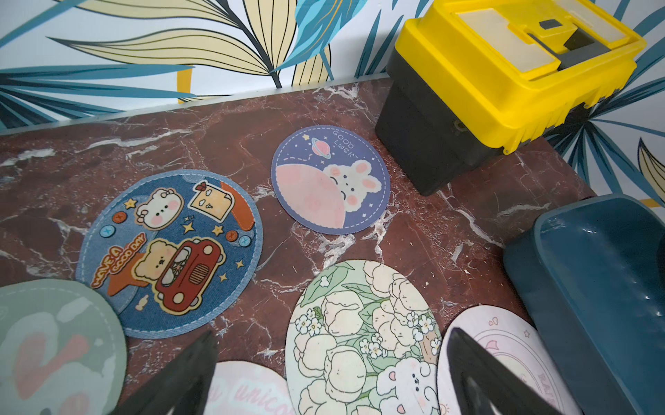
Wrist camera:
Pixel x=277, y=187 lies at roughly 31.8 cm from the camera.
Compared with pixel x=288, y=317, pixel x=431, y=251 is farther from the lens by 6.7 cm.
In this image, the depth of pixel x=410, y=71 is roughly 27.9 cm.
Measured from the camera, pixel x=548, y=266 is 26.0 cm away.
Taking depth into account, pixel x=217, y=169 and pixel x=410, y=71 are 27.3 cm apart.
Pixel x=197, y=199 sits 28.8 cm from the camera.
